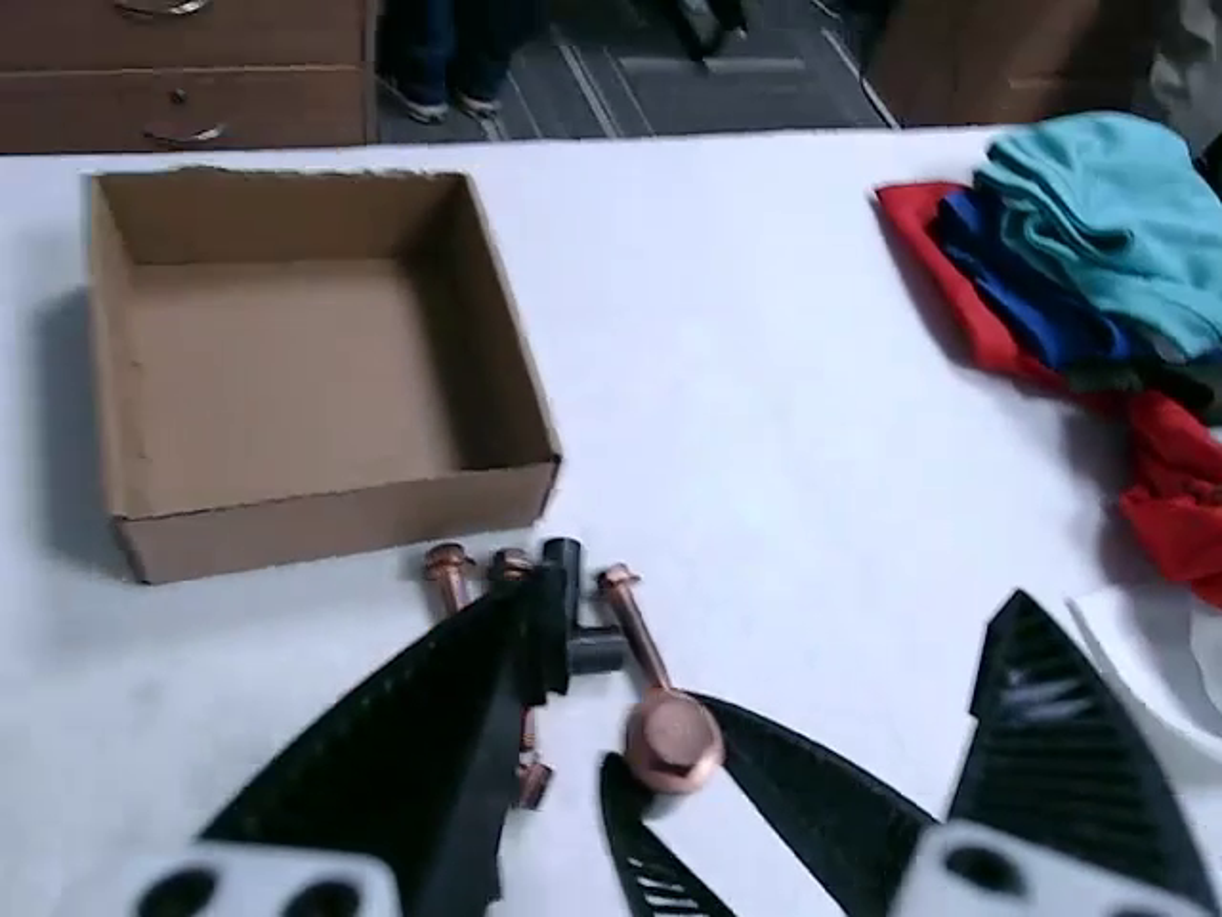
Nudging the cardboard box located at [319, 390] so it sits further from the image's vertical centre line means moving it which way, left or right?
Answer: left
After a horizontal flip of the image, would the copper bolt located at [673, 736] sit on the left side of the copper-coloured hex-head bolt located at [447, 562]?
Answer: yes
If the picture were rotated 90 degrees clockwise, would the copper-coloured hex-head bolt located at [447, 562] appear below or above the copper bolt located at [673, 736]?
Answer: above
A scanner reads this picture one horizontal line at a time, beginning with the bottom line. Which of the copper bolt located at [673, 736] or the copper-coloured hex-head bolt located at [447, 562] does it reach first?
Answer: the copper bolt
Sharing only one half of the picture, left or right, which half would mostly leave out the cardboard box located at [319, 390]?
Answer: right
